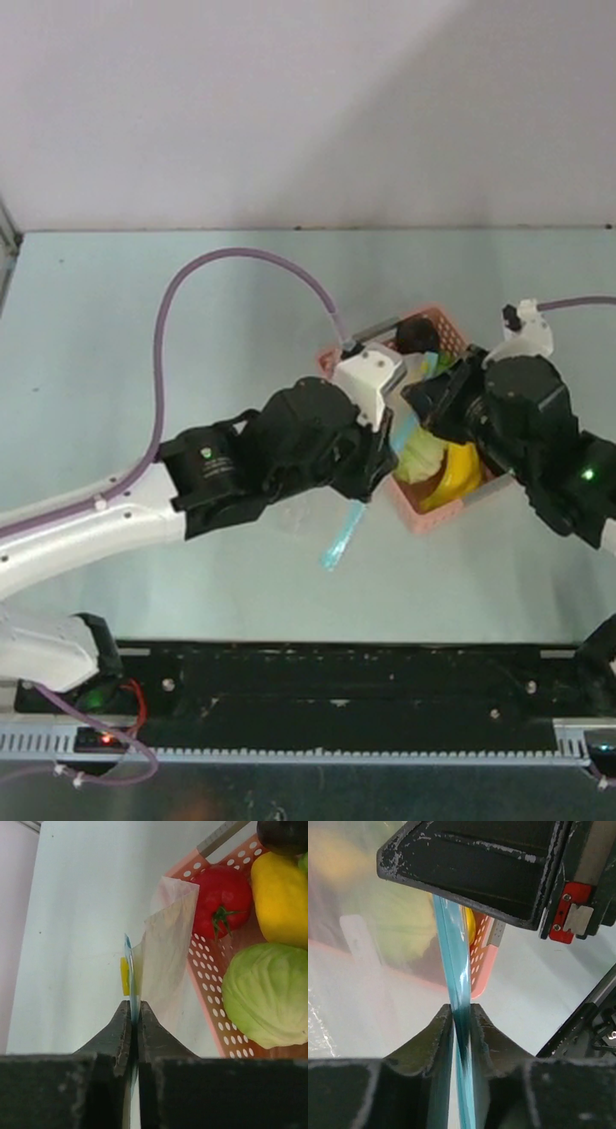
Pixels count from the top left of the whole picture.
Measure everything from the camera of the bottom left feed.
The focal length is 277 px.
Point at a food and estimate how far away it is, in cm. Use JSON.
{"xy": [273, 994], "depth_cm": 22.8}
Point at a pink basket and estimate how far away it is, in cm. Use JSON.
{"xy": [201, 972], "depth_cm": 30.7}
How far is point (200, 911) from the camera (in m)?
0.31
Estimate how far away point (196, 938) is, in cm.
34.2
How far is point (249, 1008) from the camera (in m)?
0.24
